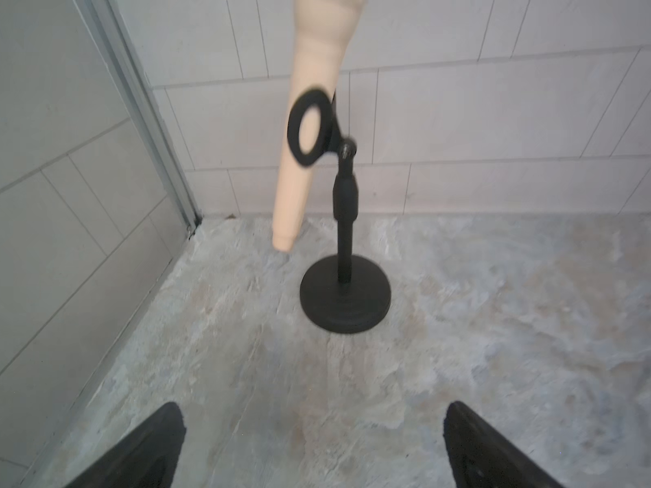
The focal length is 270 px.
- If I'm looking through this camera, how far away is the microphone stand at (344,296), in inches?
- 12.9 in.
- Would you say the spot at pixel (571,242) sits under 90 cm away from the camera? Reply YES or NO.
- YES
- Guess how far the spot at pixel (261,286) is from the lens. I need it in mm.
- Estimated at 369 mm.
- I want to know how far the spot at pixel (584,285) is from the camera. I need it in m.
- About 0.343 m.
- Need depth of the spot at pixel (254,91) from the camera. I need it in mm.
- 403 mm or so.
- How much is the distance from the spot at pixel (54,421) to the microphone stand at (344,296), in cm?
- My estimate is 36.1 cm.
